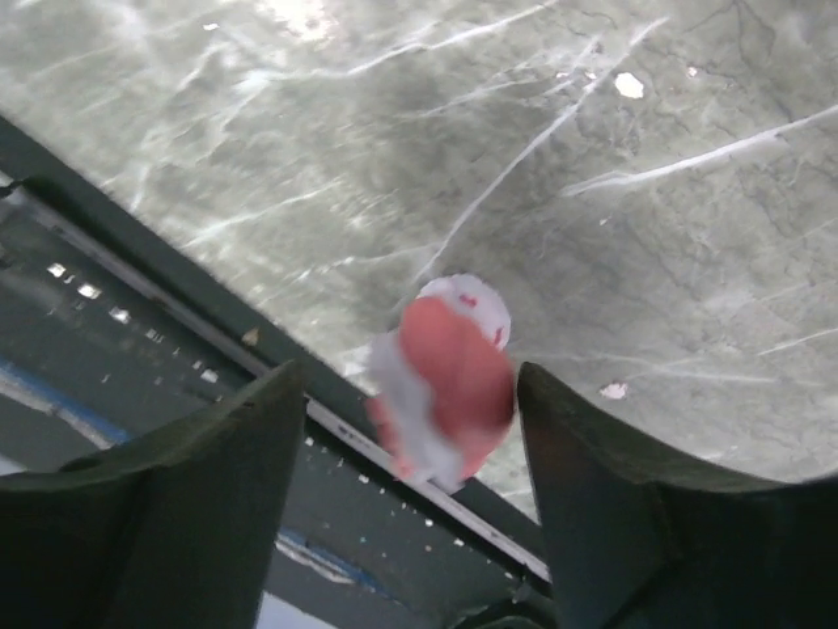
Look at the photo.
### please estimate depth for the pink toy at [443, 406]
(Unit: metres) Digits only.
0.125

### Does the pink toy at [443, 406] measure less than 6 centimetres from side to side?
yes

